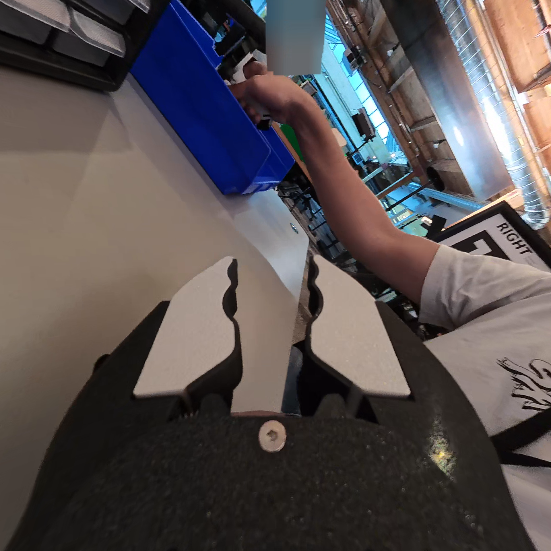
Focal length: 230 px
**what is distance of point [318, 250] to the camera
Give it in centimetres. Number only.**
389.7

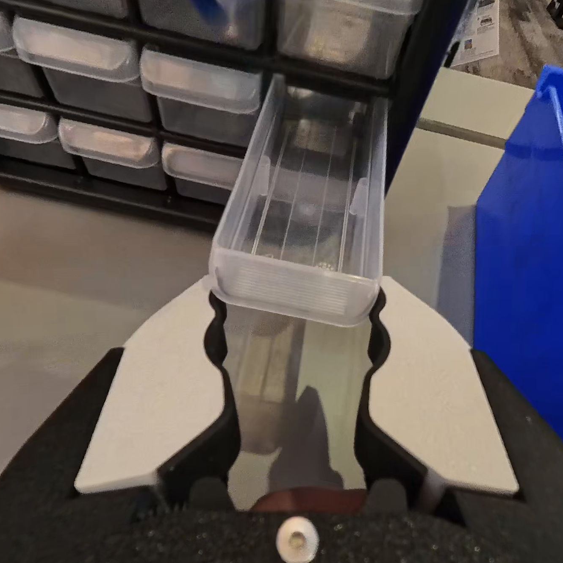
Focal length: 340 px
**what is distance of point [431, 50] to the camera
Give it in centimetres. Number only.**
13.5

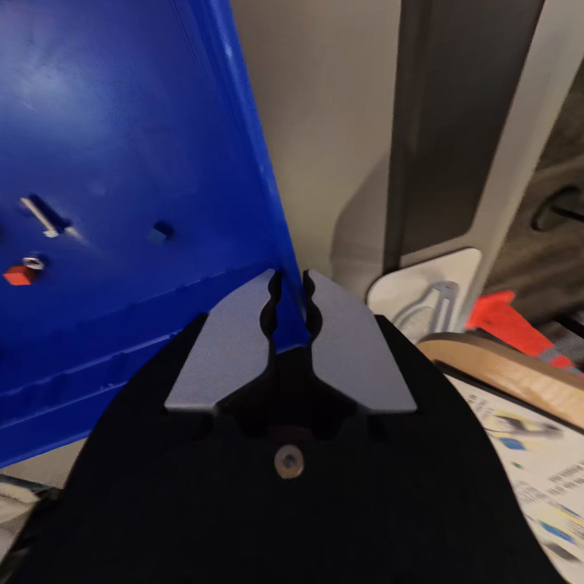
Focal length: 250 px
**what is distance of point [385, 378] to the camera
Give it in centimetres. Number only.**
7.1

